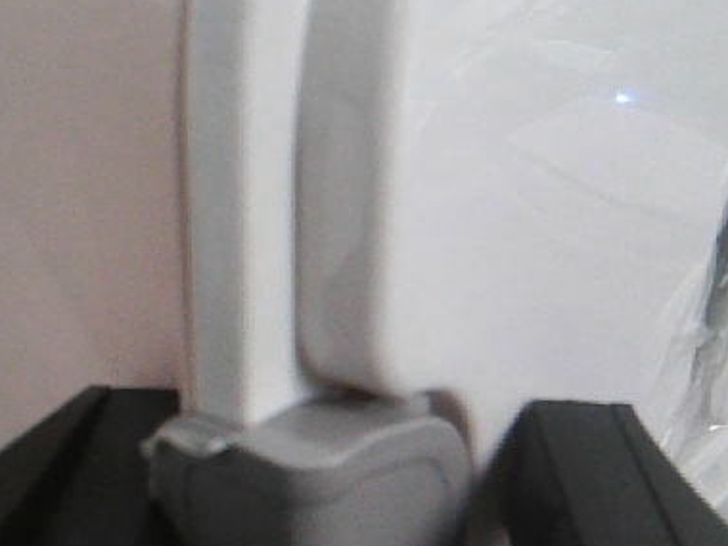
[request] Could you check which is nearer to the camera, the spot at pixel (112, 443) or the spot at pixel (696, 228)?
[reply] The spot at pixel (112, 443) is nearer the lens.
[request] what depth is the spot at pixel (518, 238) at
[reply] Depth: 4.5 in.
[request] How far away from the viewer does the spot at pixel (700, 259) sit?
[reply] 6.8 in.
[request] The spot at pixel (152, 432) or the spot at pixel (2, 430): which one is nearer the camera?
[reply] The spot at pixel (152, 432), by the look of it.
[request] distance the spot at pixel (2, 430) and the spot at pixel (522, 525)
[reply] Looks like 2.8 in.
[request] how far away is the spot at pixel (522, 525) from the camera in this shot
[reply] About 4.2 in from the camera.
